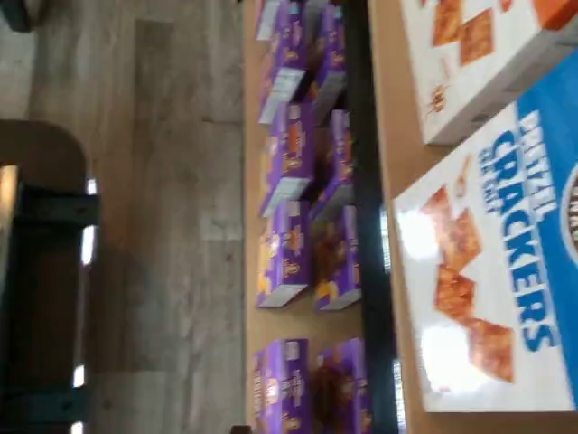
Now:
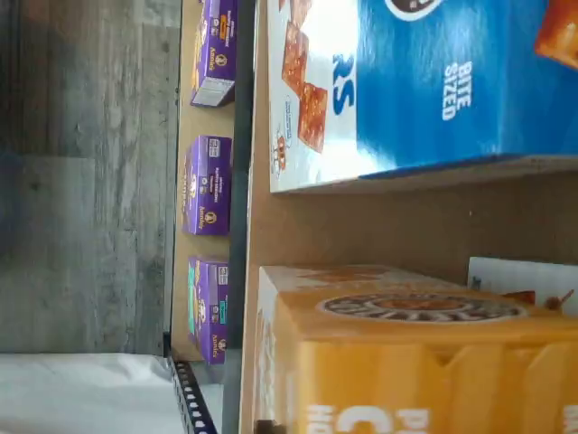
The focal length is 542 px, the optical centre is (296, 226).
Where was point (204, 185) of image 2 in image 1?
[286, 390]
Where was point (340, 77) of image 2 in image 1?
[530, 320]
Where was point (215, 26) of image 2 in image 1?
[286, 239]
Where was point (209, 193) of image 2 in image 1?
[291, 397]
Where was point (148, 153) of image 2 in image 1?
[215, 358]
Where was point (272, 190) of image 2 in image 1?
[428, 409]
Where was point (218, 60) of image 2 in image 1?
[290, 268]
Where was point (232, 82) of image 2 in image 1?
[306, 285]
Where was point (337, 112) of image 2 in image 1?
[532, 349]
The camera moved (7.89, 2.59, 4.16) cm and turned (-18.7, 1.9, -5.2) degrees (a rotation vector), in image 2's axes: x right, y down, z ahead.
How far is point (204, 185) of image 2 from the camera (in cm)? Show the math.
In image 1: (286, 390)
Lens distortion: small
With the camera's turn undone = (286, 390) rotated by (18.7, -1.9, 5.2) degrees = (262, 206)
Parallax in x = 262 − 204 = 58 px
Pixels from centre = 262 − 296 = -34 px
Depth = (focal length × move right − pixels from centre × move ahead) / parallax = (542 × 7.89 − (-34) × 4.16) / 58 = (4276.38 − (-141.44)) / 58 = 4417.82 / 58 = 76.2 cm
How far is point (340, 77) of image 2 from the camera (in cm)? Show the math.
In image 1: (530, 320)
Lens distortion: small
With the camera's turn undone = (530, 320) rotated by (18.7, -1.9, 5.2) degrees = (506, 161)
Parallax in x = 506 − 340 = 166 px
Pixels from centre = 506 − 296 = 210 px
Depth = (focal length × move right − pixels from centre × move ahead) / parallax = (542 × 7.89 − 210 × 4.16) / 166 = (4276.38 − 873.6) / 166 = 3402.78 / 166 = 20.5 cm
